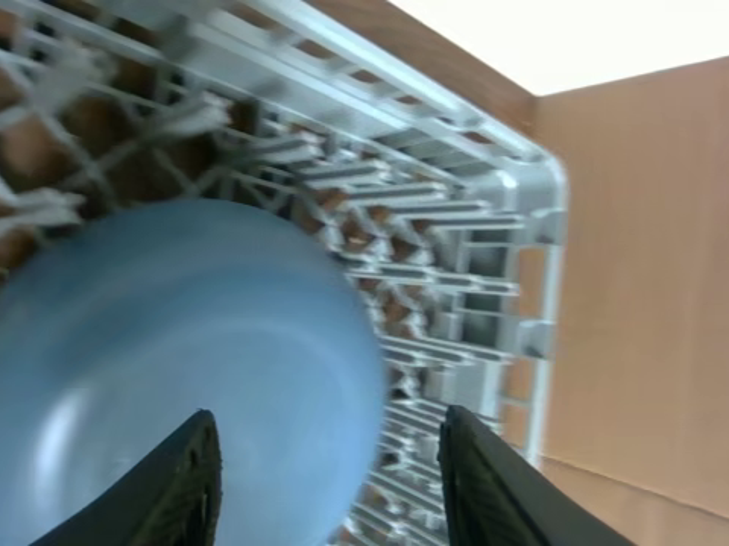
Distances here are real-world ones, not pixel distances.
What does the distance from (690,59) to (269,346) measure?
1.655ft

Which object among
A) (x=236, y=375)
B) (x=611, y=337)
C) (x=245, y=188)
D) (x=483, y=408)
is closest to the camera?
(x=236, y=375)

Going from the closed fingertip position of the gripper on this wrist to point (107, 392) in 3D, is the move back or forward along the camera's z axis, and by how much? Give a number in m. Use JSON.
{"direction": "forward", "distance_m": 0.066}

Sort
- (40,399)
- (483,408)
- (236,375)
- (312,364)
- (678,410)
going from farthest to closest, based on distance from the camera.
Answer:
(678,410) > (483,408) > (312,364) > (236,375) > (40,399)

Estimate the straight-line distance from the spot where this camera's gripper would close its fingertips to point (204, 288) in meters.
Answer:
0.10

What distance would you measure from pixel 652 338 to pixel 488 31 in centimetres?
32.8

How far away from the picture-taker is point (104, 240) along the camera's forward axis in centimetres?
17.5

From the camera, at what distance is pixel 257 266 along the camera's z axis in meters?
0.19

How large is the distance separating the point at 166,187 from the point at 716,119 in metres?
0.48

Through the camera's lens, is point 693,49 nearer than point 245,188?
No

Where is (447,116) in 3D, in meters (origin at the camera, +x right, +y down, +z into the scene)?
(0.053, -0.103, 0.328)

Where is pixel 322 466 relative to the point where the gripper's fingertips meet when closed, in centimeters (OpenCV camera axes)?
(-1.1, 5.6, 13.5)

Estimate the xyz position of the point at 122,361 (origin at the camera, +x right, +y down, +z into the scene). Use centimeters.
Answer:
(-8.3, 3.1, 16.2)

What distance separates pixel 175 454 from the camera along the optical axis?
0.07 meters

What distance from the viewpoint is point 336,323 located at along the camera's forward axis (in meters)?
0.22

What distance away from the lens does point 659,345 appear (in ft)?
1.60

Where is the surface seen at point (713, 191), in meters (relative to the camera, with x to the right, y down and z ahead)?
(0.312, -0.073, 0.469)

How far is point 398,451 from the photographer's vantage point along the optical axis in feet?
1.38

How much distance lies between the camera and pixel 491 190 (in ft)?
1.48

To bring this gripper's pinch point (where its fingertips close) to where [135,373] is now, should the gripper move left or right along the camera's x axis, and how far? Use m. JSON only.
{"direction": "left", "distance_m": 0.071}

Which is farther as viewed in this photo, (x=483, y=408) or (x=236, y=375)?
(x=483, y=408)

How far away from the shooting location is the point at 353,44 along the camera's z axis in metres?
0.25

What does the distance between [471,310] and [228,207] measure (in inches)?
11.70

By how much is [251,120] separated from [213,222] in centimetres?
13.1

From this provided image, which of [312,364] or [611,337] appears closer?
[312,364]

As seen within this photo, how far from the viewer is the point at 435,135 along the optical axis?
0.36m

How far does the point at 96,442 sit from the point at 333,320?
102 mm
